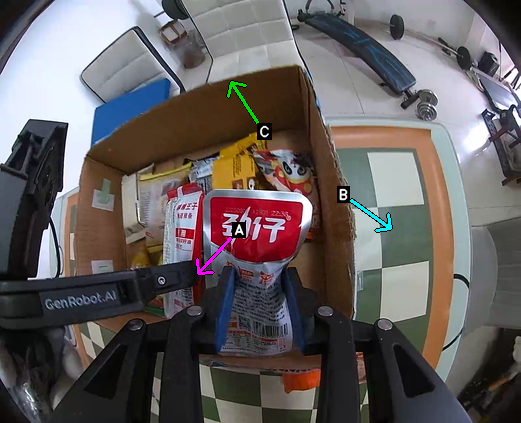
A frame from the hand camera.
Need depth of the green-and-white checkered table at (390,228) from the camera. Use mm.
About 210 millimeters.
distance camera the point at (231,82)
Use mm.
159 millimeters from the camera.
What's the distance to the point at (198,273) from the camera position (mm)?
It's 130 millimeters away.
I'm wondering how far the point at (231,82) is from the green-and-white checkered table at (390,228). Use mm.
My estimate is 241 millimeters.
